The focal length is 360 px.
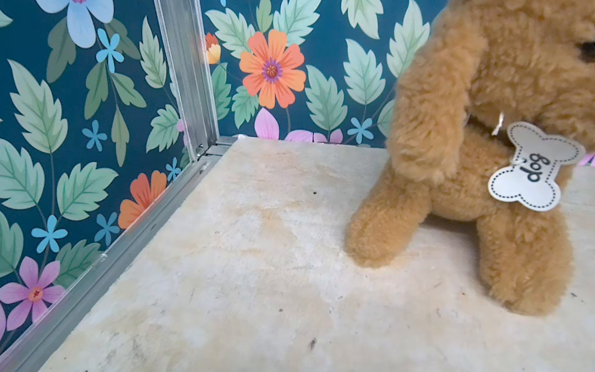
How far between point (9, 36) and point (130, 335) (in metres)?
0.237

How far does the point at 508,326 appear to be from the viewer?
22.3 centimetres

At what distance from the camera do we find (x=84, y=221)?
0.349 metres

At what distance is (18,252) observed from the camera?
0.943 feet

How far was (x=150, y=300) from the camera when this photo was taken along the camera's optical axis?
0.259 m

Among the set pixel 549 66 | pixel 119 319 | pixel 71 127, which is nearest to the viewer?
pixel 549 66

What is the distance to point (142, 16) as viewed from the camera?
421 millimetres

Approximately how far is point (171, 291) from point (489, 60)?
250 millimetres

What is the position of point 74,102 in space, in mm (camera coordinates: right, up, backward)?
(-211, 72, -339)

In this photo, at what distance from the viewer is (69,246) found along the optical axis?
332 millimetres

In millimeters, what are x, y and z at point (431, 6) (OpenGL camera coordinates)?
(146, 181, -418)

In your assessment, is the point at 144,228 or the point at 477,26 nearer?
the point at 477,26

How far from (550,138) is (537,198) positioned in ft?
0.112

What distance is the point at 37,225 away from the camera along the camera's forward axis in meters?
0.304

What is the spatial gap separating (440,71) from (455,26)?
2.4cm

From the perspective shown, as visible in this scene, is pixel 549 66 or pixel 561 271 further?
pixel 561 271

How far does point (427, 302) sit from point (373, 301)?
0.120 ft

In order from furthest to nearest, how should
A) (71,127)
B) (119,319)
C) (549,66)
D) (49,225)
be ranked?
(71,127) > (49,225) > (119,319) > (549,66)

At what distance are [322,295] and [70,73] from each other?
0.973 feet

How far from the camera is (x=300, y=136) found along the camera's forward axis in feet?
1.717

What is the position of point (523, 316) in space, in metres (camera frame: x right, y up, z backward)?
(0.147, -0.081, -0.229)

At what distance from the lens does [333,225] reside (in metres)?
0.319
